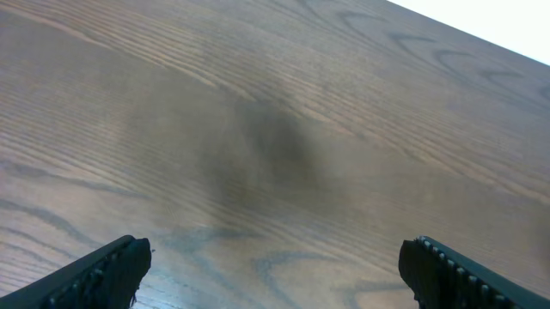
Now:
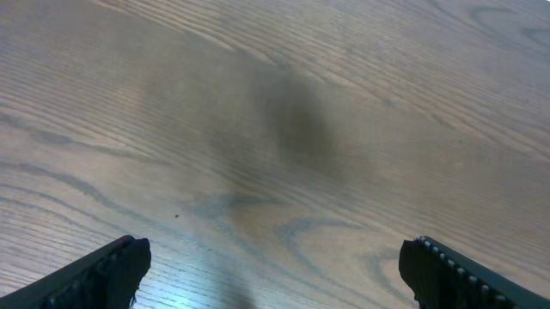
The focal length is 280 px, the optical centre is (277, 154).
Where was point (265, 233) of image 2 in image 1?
[242, 267]
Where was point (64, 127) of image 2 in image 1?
[41, 160]
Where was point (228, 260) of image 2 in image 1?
[204, 296]
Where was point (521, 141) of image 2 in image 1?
[484, 174]
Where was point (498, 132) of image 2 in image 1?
[463, 165]
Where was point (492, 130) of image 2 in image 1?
[458, 163]
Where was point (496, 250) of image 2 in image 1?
hidden
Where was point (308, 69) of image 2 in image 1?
[287, 105]
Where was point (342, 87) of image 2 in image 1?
[318, 122]
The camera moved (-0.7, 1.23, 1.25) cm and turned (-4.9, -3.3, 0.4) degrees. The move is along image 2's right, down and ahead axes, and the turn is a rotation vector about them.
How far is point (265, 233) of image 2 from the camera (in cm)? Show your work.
Same point in image 1: (242, 267)
Lens distortion: small
Without the rotation = (242, 267) rotated by (4.9, 3.3, -0.4) degrees = (260, 240)
Disparity in y = 240 - 233 = 7 px, too small to triangulate
Depth: about 32.4 cm
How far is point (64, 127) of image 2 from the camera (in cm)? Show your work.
Same point in image 1: (41, 160)
Lens distortion: small
Without the rotation = (41, 160) rotated by (4.9, 3.3, -0.4) degrees = (67, 138)
Disparity in y = 138 - 127 = 11 px
Pixels from centre = 138 - 154 = -16 px
Depth = (focal length * move down - pixels from centre * move ahead) / disparity = (280 * 1.23 - (-16) * 1.25) / 11 = (344.4 - (-20)) / 11 = 364.4 / 11 = 33.1 cm
